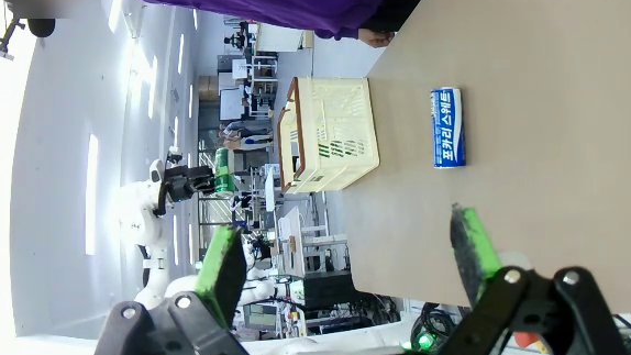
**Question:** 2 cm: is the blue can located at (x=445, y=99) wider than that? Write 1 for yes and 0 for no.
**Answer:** 1

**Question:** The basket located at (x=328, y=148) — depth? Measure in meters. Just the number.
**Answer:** 0.815

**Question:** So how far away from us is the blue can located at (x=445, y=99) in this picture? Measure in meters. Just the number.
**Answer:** 0.587

